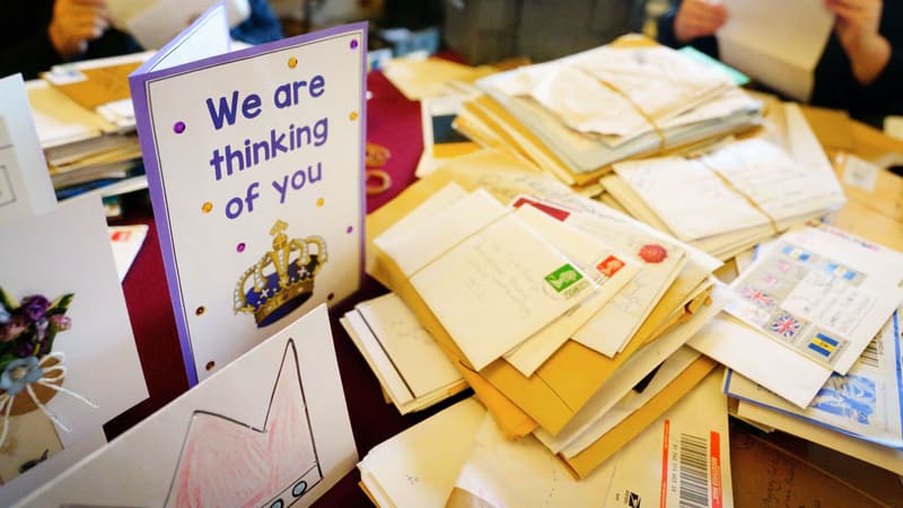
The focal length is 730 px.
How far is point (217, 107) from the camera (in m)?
0.383
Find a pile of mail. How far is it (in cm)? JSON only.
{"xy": [546, 304], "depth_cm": 46.1}
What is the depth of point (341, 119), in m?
0.454
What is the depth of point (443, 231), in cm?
52.0
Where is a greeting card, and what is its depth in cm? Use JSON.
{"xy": [252, 181], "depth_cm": 41.7}
